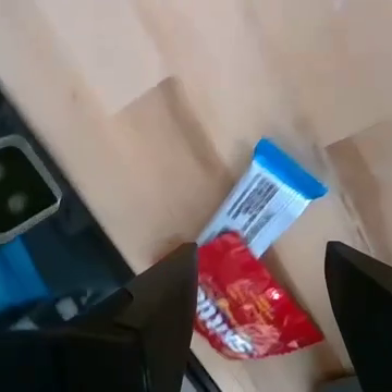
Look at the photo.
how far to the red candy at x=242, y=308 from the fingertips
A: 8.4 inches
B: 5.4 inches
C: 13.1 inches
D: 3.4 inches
D
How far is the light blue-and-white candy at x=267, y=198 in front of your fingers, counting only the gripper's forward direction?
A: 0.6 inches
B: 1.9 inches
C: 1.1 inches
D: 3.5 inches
B
